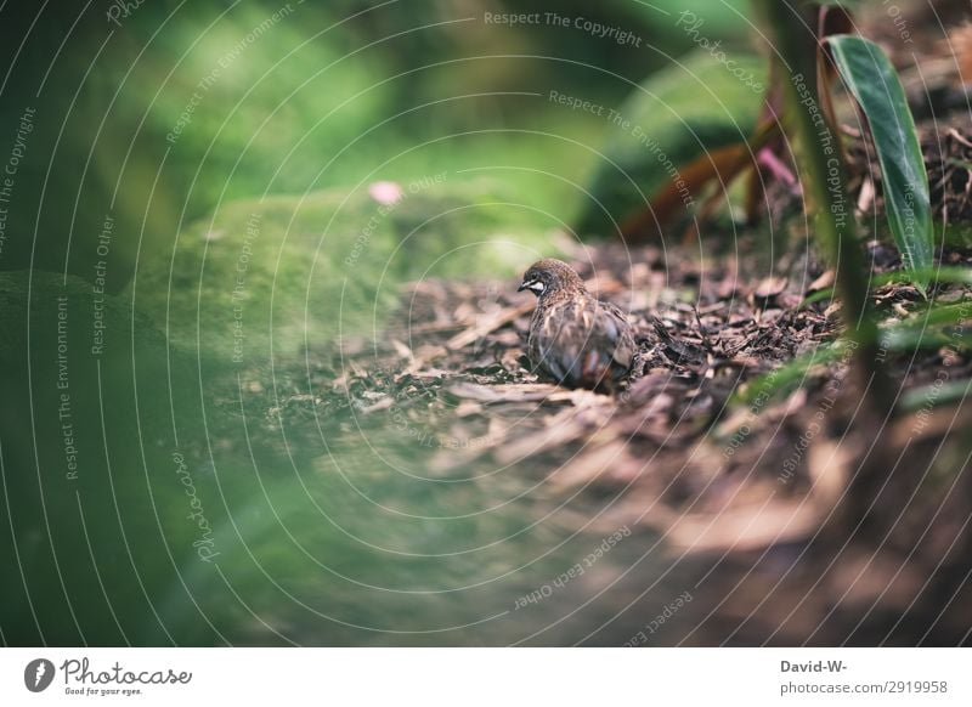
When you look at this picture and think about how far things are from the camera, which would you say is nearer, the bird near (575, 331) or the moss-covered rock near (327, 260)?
the bird
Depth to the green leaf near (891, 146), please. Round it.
34 inches
